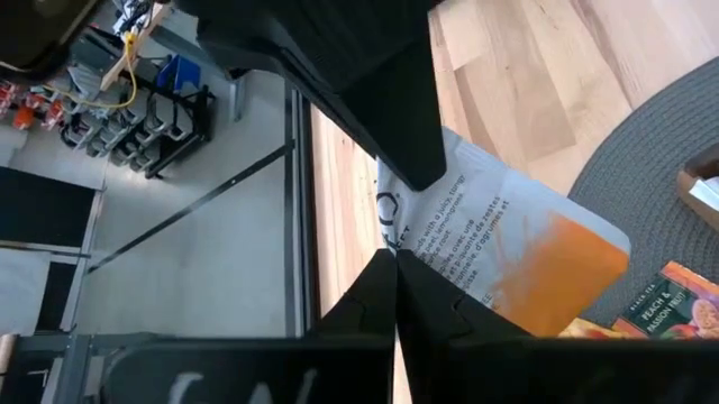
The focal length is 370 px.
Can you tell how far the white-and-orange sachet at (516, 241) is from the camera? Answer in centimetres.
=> 10.2
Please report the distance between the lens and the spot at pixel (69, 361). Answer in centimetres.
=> 195.8
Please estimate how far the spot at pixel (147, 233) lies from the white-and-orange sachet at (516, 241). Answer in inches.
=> 144.3
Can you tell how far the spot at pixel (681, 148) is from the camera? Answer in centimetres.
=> 27.8
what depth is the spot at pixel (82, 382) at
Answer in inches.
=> 78.1
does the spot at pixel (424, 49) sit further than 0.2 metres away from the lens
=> No.
